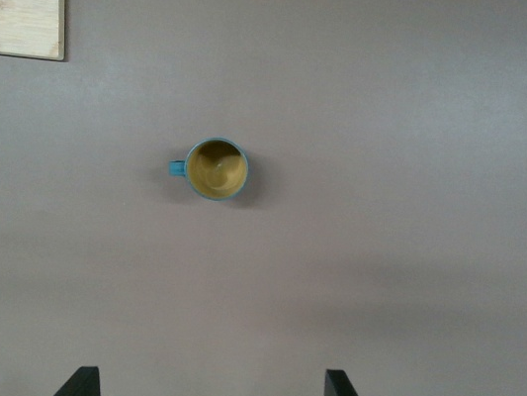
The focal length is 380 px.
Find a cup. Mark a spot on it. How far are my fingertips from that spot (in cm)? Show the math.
Where the fingertips would meet: pixel (215, 377), depth ≈ 16.4 cm
Cup: pixel (215, 167), depth ≈ 58.0 cm
Forward = object depth - fingertip depth = 58.0 - 16.4 = 41.6 cm
Right of the fingertips ≈ -2.8 cm
Down from the fingertips ≈ -16.6 cm
Distance = sqrt(forward^2 + right^2 + down^2) = sqrt(41.6^2 + (-2.8)^2 + (-16.6)^2) = 44.9 cm
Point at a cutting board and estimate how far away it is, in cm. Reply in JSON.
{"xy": [26, 28], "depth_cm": 53.9}
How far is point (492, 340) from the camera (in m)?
0.645
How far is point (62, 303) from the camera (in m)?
0.645
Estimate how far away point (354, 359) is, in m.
0.658
